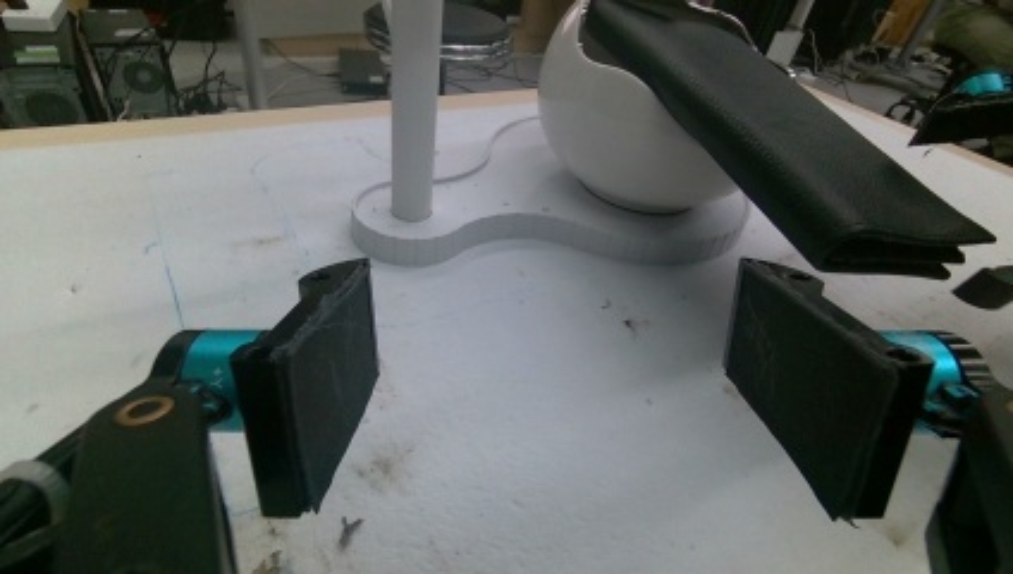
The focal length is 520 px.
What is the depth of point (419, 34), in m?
0.206
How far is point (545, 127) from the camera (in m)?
0.280
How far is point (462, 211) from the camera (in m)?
0.270
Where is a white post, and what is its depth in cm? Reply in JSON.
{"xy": [424, 29], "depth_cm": 20.5}
